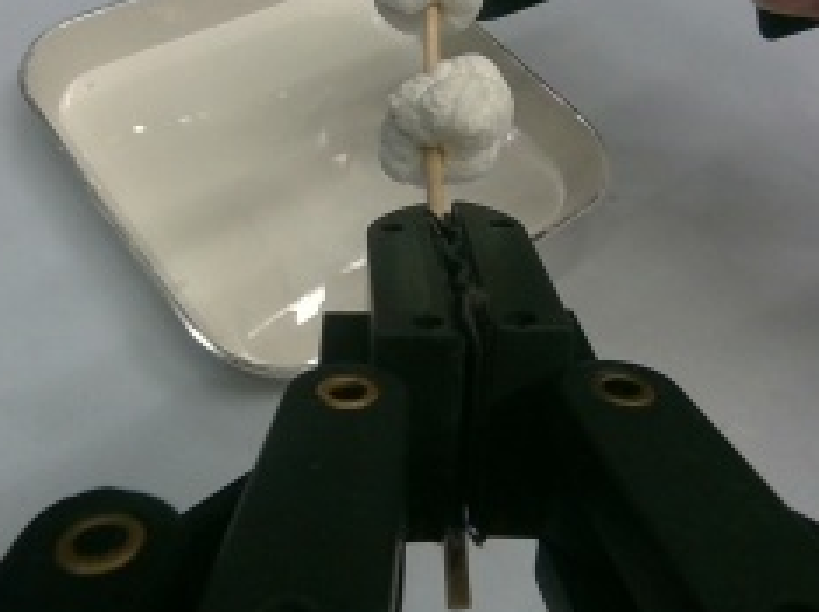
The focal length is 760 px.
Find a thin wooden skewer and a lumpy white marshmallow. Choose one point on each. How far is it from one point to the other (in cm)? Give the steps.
Thin wooden skewer: pixel (435, 152), depth ~ 14.0 cm
Lumpy white marshmallow: pixel (453, 106), depth ~ 13.2 cm
Gap in the image plane ~ 0.7 cm
Depth gap = 14.0 - 13.2 = 0.8 cm
Straight-line distance = sqrt(gap in the image plane**2 + depth gap**2) = sqrt(0.7**2 + 0.8**2) = 1.1 cm
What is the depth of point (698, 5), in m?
0.340
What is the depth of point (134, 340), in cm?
20.7
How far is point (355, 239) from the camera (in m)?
0.235
